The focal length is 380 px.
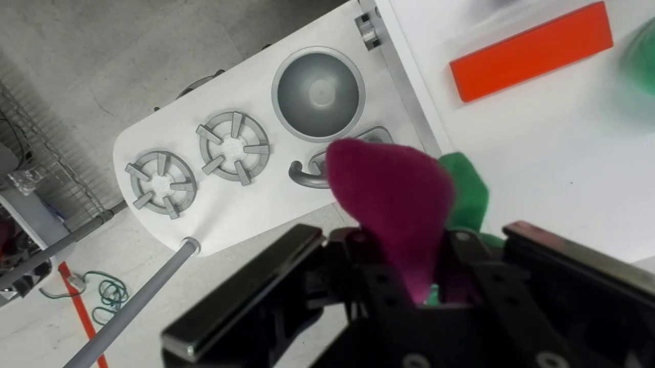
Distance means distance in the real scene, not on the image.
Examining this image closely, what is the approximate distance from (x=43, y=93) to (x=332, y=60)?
3.477 feet

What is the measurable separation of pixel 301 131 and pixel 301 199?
0.132 m

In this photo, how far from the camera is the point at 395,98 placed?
2.091 ft

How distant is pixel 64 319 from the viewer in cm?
150.4

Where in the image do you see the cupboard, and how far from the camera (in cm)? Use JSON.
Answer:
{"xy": [553, 154], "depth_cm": 27.1}

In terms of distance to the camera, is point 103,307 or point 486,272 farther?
point 103,307

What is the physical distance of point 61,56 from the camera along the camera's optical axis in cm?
113.8

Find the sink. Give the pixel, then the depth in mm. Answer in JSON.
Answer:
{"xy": [320, 95], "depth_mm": 684}

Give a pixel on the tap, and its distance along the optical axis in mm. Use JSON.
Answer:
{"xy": [310, 179], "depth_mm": 538}

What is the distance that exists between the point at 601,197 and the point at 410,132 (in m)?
0.396

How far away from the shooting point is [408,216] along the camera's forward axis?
14.4cm

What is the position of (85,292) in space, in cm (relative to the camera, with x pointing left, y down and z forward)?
(92.5, 41.7, 143.9)

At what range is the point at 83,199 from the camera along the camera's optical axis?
1.226m

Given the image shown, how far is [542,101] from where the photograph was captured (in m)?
0.262

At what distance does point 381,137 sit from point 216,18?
0.689m

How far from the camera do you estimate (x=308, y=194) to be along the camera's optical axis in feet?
2.337

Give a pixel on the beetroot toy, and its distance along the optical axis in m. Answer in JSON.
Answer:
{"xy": [391, 189], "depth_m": 0.148}

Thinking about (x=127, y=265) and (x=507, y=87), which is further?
(x=127, y=265)

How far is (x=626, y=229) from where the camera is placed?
28.1 centimetres

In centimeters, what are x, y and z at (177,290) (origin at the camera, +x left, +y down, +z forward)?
(55.3, 39.7, 139.7)

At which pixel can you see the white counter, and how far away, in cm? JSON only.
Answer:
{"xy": [260, 206], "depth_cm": 73.5}

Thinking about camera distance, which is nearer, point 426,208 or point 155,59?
point 426,208
